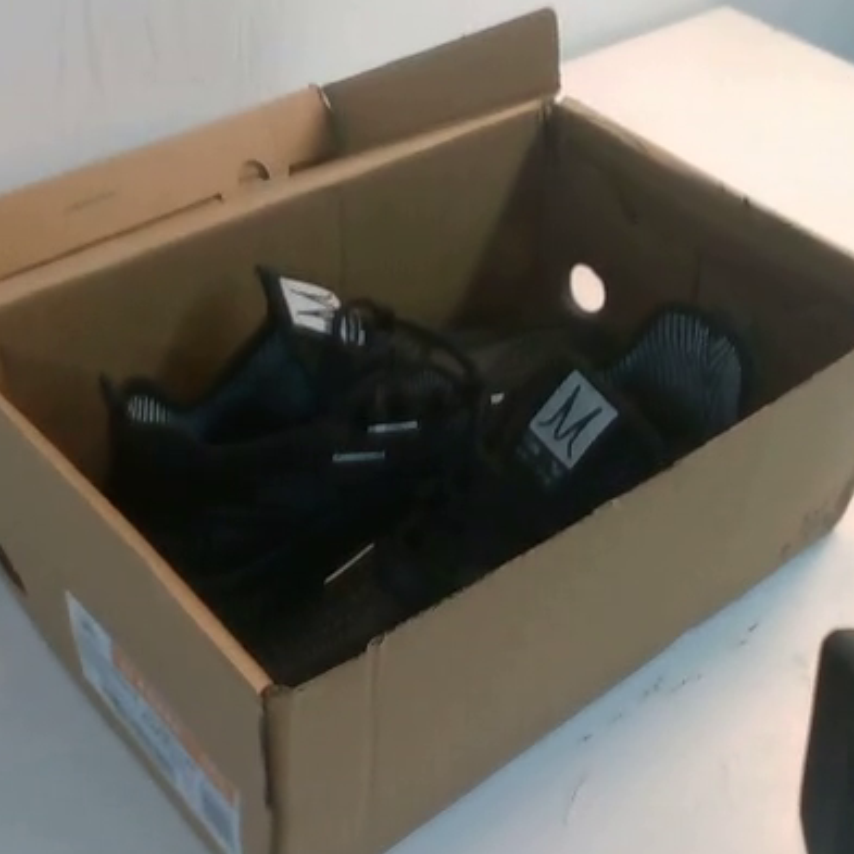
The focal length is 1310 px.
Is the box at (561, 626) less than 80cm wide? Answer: yes
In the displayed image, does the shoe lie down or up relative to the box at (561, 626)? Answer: up
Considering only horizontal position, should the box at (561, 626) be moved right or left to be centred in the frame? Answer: left
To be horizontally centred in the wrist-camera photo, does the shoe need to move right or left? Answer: left
